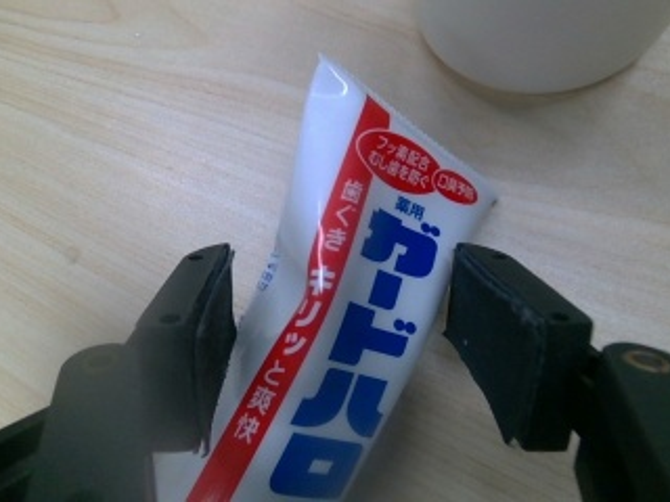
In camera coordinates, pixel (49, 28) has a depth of 173 millimetres.
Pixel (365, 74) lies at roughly 146 millimetres from the camera.
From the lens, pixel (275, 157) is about 144 millimetres away.
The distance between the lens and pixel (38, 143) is 161 millimetres.
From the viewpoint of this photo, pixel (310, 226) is 92 millimetres away.
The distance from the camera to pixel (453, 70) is 142 millimetres.
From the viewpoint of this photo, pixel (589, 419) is 70 millimetres away.
